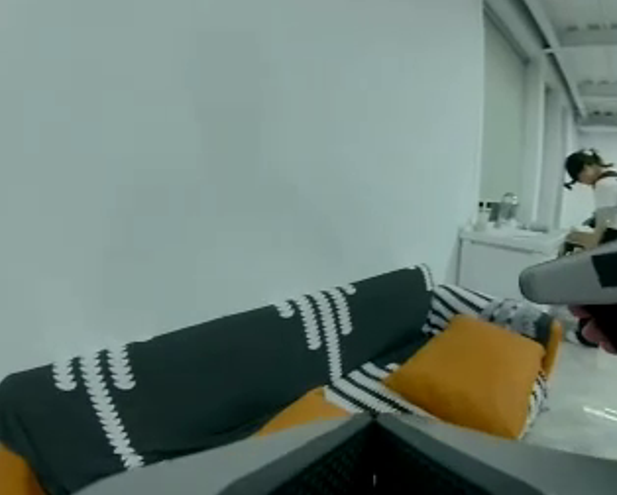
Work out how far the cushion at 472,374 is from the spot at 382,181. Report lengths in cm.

76.6 cm

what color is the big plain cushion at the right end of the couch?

orange / mustard

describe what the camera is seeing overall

An indoor room with a plain pale wall and a long, low couch along it, covered in patterned fabric with cushions on top. Farther back on the right there's a counter with items on it and a person looking down. Parts of the gripper show along the bottom and right edges.

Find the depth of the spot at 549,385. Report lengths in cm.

113.9 cm

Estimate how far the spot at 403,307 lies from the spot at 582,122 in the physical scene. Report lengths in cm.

470.7 cm

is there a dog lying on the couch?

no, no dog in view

